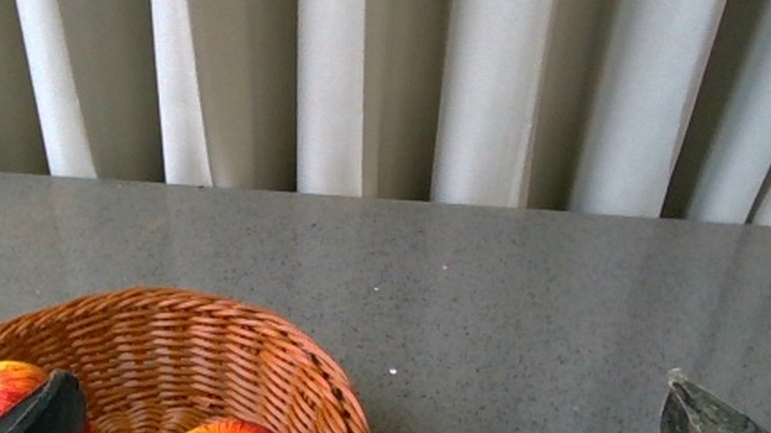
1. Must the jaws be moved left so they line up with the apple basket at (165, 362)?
yes
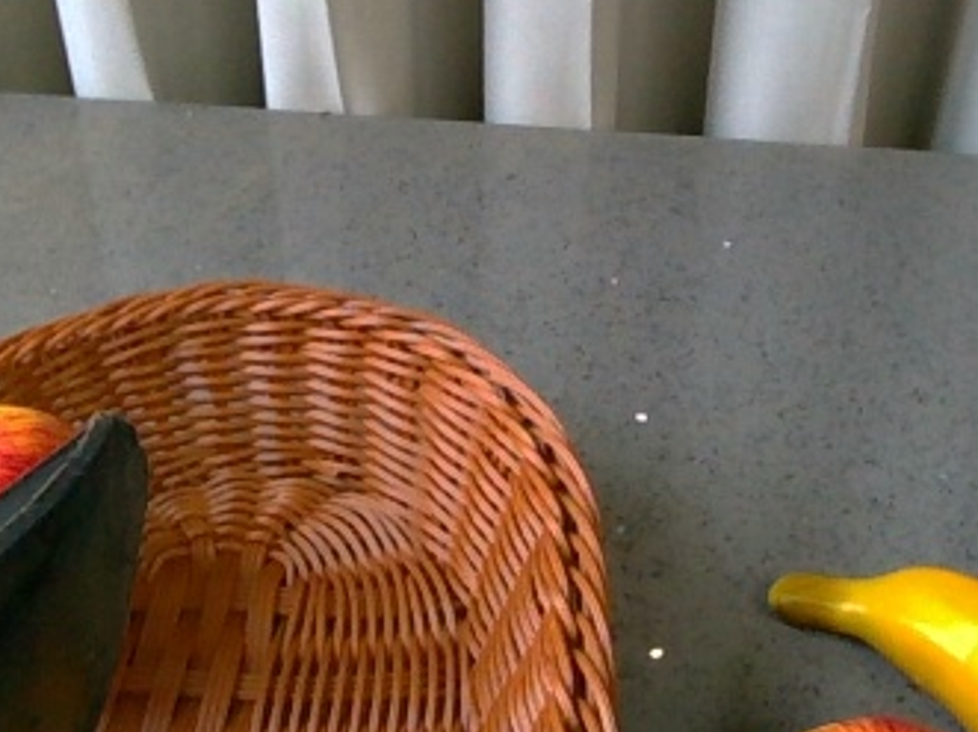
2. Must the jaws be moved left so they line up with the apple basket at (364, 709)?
yes
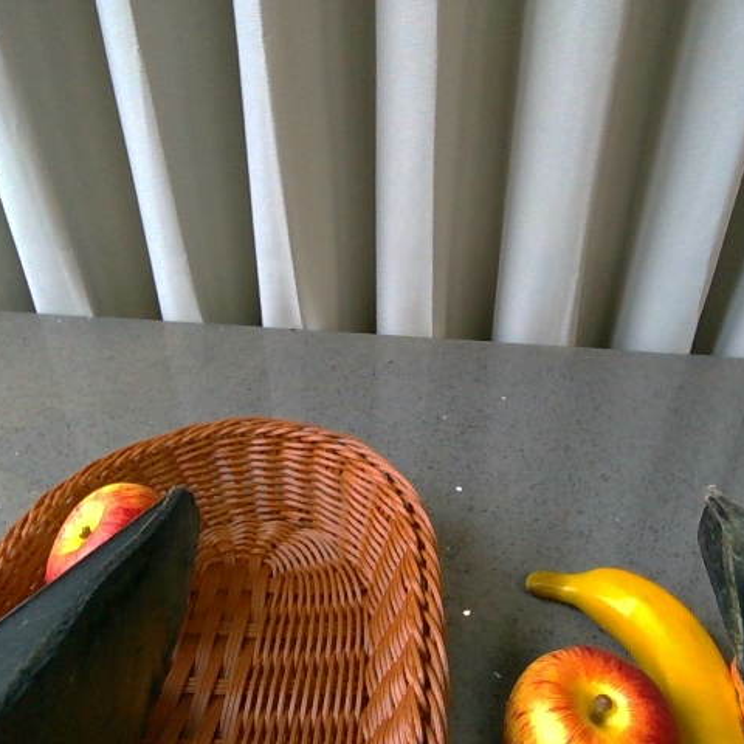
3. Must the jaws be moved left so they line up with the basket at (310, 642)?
yes
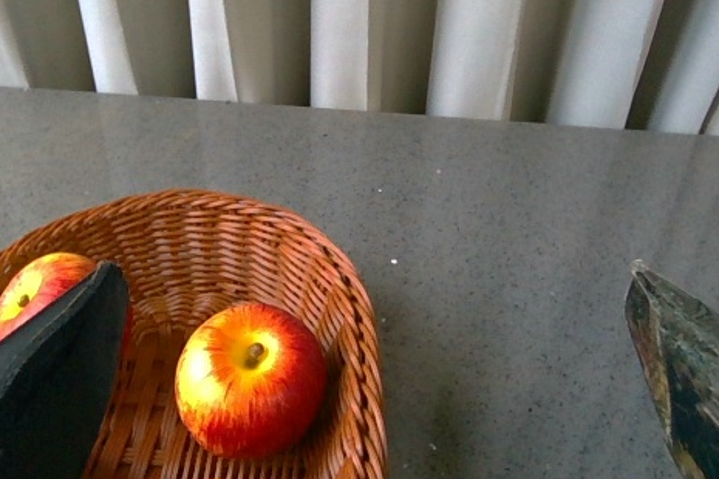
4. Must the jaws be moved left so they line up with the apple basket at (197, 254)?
yes
